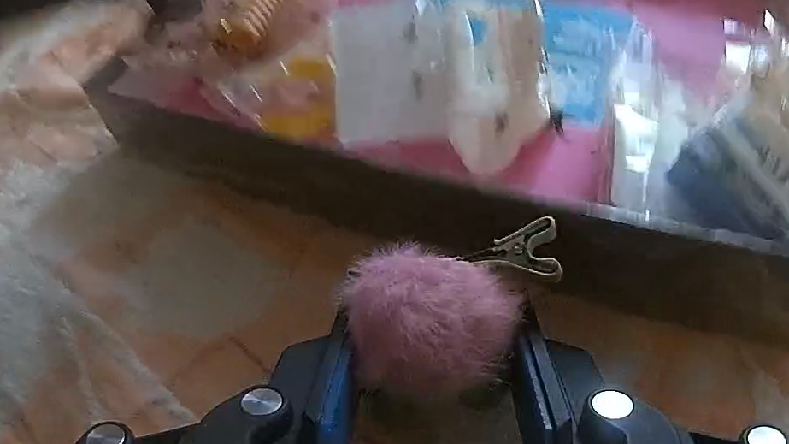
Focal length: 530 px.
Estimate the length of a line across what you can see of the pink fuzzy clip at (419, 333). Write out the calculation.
Physical size ≈ 3.1 cm
Endpoints: (400, 397), (443, 256)
Apparent size = sqrt((443 - 400)^2 + (397 - 256)^2) = 147 px
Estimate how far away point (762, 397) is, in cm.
10.2
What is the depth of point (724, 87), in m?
0.15
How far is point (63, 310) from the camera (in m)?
0.15
